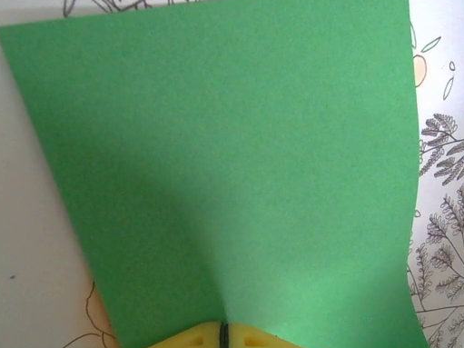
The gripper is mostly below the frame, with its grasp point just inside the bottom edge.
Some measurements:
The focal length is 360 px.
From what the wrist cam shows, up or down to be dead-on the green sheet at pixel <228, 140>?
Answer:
It has to go up to point at the green sheet at pixel <228, 140>.
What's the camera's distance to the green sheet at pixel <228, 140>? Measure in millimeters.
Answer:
Close to 81 mm.
